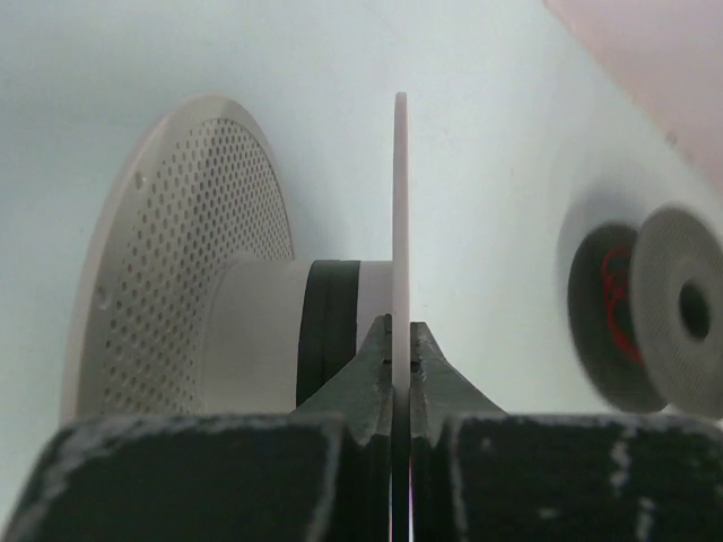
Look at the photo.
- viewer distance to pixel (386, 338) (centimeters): 13
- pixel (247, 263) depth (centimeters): 19
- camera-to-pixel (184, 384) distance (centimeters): 16
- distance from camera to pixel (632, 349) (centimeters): 43
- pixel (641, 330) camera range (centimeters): 37
